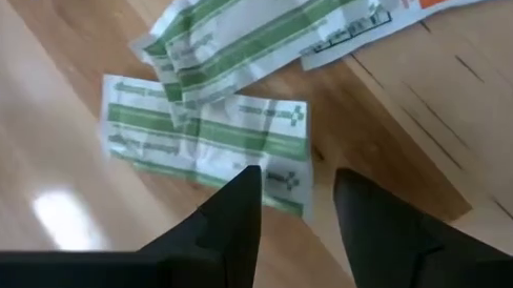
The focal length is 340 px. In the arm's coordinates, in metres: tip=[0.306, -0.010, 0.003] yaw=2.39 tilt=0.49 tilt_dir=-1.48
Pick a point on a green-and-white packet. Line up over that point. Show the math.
Green-and-white packet: pixel (274, 159)
Where the gripper would land: (312, 182)
Gap right in the image: about -0.014 m
Gap up in the image: about 0.008 m
Image right, in the arm's axes = (cos(yaw), sin(yaw)) = (cos(2.39), sin(2.39)) = (-0.731, 0.683)
Image up, in the arm's axes = (-sin(yaw), cos(yaw)) = (-0.683, -0.731)
Move = gap right * image right + gap up * image up = -0.014 * (-0.731, 0.683) + 0.008 * (-0.683, -0.731) = (0.005, -0.015) m
Goal = tip + move = (0.306, -0.010) + (0.005, -0.015) = (0.311, -0.025) m
Distance to move = sqrt(0.005^2 + (-0.015)^2) = 0.016 m
Lined up before moving (within 0.02 m)? 0.016 < 0.02, so yes
